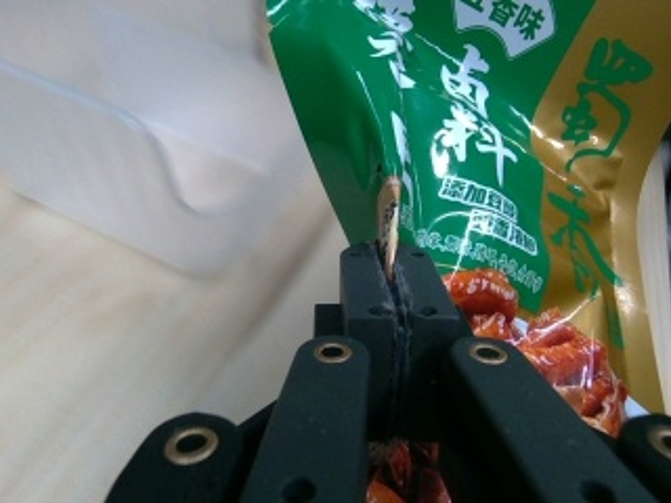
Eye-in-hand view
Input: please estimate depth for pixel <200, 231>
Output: About 18.6 cm.
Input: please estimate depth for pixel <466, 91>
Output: About 14.7 cm.
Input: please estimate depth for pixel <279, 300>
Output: About 21.3 cm.
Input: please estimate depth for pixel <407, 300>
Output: About 8.6 cm.
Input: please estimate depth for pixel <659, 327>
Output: About 23.5 cm.
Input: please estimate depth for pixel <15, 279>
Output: About 19.9 cm.
